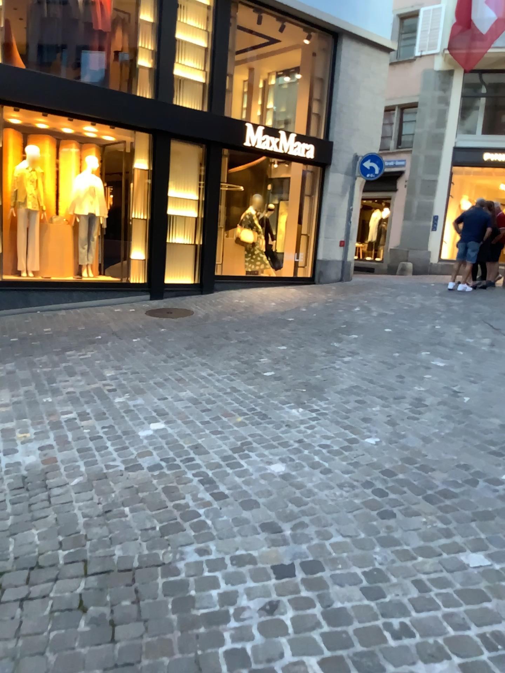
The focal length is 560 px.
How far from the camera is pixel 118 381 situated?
485cm

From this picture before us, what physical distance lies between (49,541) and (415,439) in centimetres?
217

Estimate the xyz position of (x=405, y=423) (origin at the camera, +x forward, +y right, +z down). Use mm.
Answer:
(3723, 1028, 631)

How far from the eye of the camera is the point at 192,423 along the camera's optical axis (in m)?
3.81

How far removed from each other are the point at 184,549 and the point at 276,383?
2.44 metres

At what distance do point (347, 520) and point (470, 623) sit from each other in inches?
29.3

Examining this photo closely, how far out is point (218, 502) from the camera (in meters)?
2.71

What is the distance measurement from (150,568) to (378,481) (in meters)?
1.28

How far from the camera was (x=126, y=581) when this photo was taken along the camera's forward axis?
2.12 m

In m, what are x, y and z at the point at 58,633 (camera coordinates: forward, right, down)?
(1.85, -0.64, 1.01)

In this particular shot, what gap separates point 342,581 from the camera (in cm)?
209

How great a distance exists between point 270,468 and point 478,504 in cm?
107

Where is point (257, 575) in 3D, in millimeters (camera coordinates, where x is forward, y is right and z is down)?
(2137, 24, 948)

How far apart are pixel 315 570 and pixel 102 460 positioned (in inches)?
61.7

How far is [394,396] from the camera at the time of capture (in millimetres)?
4289

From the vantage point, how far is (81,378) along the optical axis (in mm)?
4957

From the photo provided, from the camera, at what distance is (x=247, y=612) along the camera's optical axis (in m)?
1.94

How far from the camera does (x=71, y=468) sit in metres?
3.15
